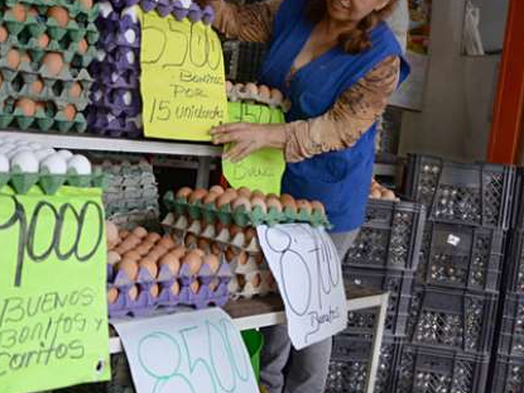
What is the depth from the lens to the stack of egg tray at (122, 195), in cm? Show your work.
Edge pixels: (126, 154), (126, 227)
Actual span across the line of sight ~ 19.8 cm
Span in the image = 227 - 154 = 73 px
Focal length ~ 720 px
Depth = focal length * actual span / span in the image = 720 * 19.8 / 73 = 195.3 cm
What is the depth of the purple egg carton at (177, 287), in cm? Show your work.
Edge pixels: (108, 293), (230, 285)
Actual span across the line of sight ~ 25.6 cm
Span in the image = sqrt((230 - 108)**2 + (293 - 285)**2) = 122 px
Depth = focal length * actual span / span in the image = 720 * 25.6 / 122 = 151.1 cm
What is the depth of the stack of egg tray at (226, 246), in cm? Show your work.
Edge pixels: (170, 212), (261, 295)
Actual span across the line of sight ~ 29.5 cm
Span in the image = sqrt((261 - 170)**2 + (295 - 212)**2) = 123 px
Depth = focal length * actual span / span in the image = 720 * 29.5 / 123 = 172.7 cm
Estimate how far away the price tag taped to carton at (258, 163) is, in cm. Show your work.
Edge pixels: (252, 102), (252, 190)
Actual span across the line of sight ~ 23.9 cm
Span in the image = 190 - 102 = 88 px
Depth = focal length * actual span / span in the image = 720 * 23.9 / 88 = 195.5 cm
